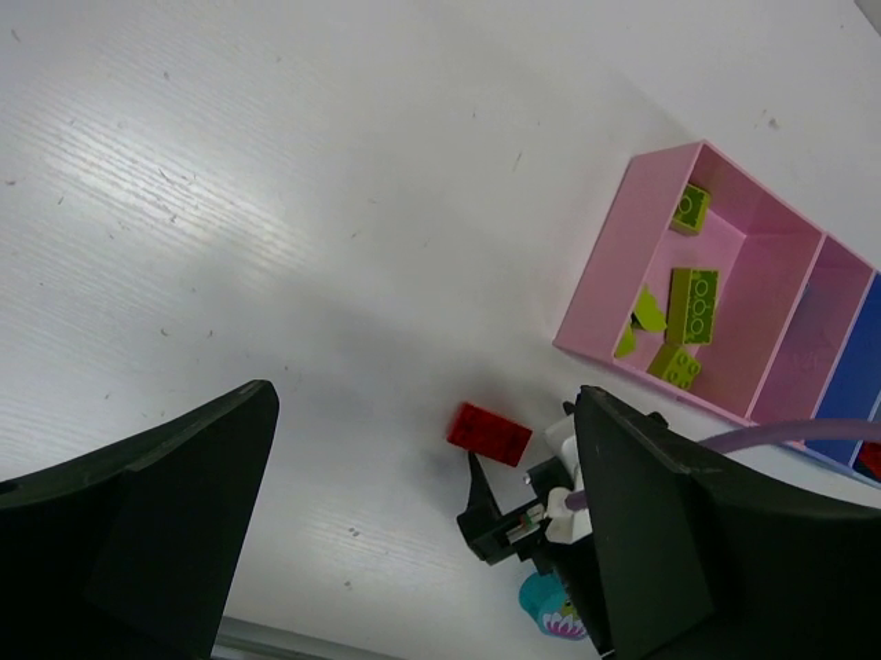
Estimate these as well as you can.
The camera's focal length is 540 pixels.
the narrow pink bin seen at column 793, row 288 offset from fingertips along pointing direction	0.219 meters
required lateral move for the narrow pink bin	Right
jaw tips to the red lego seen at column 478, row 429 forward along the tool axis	0.121 meters
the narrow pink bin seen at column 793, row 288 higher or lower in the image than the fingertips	Higher
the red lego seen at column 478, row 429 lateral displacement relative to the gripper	Right: 0.033 meters
